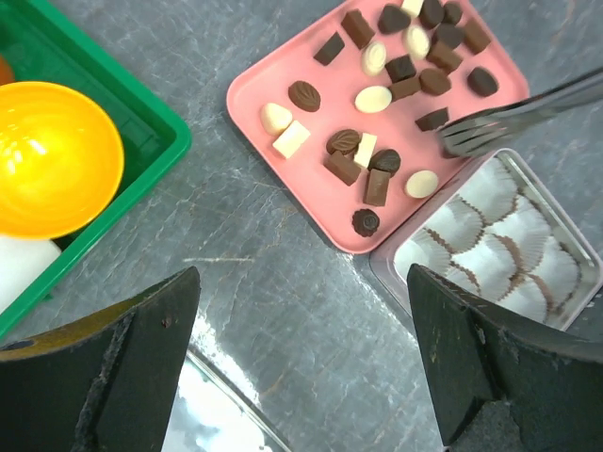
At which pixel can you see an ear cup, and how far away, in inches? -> I can't spot any ear cup.
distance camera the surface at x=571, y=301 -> 15.8 inches
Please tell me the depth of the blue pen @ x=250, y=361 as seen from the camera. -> There isn't a blue pen in this view.
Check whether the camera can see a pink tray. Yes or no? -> Yes
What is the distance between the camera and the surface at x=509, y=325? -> 3.3 inches
